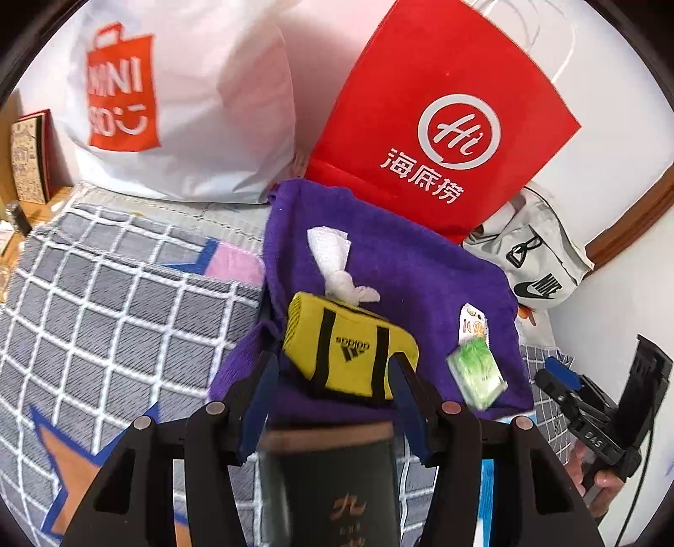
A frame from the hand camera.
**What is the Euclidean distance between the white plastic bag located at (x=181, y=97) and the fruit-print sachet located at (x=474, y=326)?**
372 mm

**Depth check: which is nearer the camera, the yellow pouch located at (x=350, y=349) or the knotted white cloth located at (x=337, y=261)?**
The yellow pouch

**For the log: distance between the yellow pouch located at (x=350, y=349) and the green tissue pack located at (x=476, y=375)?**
153 mm

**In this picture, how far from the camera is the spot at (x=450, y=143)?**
202 mm

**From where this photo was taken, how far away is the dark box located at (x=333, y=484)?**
111 mm

